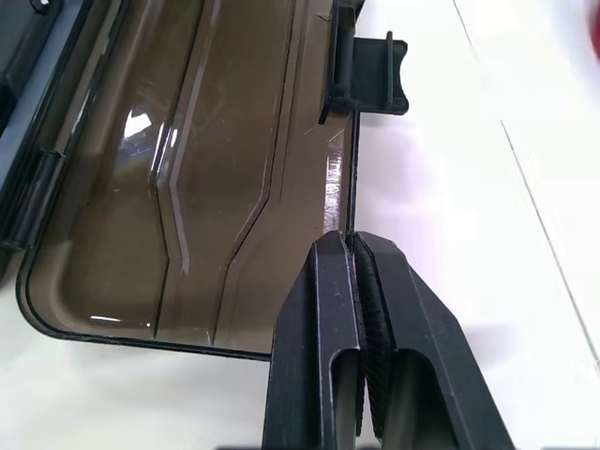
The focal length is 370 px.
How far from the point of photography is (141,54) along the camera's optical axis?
0.151m

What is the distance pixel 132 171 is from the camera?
0.131 metres

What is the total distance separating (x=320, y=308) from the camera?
2.60 inches

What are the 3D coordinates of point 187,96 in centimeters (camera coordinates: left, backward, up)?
(4.2, -14.6, 5.1)

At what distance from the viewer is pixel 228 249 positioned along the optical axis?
0.402ft

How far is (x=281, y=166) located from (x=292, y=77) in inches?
1.68

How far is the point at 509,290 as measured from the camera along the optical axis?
0.178 metres

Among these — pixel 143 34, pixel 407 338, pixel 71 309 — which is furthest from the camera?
pixel 143 34

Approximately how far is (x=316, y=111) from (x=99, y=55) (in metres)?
0.088

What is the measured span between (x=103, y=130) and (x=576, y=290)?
0.241m

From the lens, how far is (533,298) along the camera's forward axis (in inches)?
7.19

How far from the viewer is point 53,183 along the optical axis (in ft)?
0.406

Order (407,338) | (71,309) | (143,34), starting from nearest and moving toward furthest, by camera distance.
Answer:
(407,338) → (71,309) → (143,34)

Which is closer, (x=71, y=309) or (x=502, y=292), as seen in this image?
(x=71, y=309)

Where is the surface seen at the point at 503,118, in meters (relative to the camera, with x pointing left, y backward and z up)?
(-0.128, -0.225, 0.065)

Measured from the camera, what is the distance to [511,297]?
17.7cm

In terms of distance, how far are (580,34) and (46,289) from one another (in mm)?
365

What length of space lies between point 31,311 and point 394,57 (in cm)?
14.9

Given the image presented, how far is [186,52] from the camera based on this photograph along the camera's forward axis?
15.4cm

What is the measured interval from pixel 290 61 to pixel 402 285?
0.390 feet

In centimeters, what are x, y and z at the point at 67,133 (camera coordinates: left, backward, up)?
(8.2, -13.3, 3.3)

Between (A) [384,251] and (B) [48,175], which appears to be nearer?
(A) [384,251]
